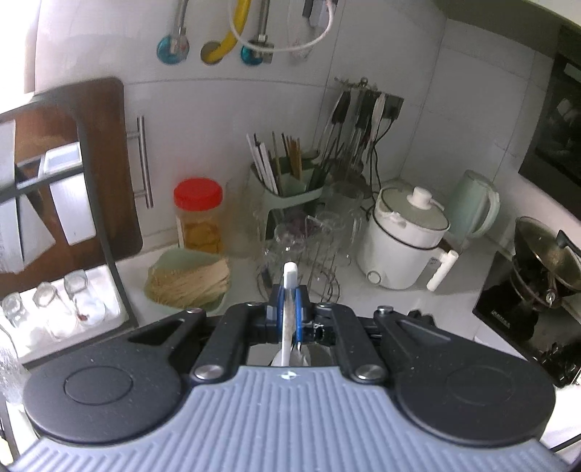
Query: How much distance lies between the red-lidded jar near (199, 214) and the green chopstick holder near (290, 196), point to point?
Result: approx. 19.8 centimeters
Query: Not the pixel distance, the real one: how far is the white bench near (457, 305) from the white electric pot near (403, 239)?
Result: approx. 27.0 centimeters
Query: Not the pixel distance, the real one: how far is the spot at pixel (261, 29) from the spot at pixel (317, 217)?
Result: approx. 38.4 centimeters
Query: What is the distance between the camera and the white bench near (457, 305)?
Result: approx. 57.6 centimeters
